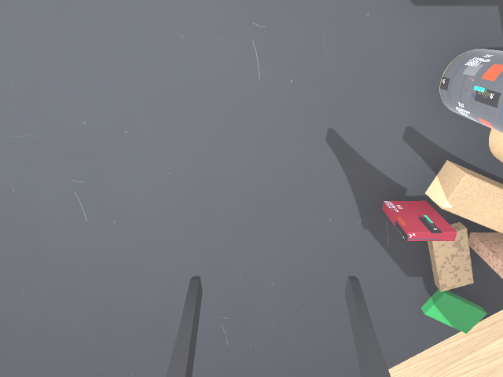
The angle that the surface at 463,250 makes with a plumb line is 90 deg.
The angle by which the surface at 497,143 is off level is 85 deg.
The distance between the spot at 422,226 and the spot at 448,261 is 8.8cm.
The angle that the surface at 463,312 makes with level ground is 0 deg.
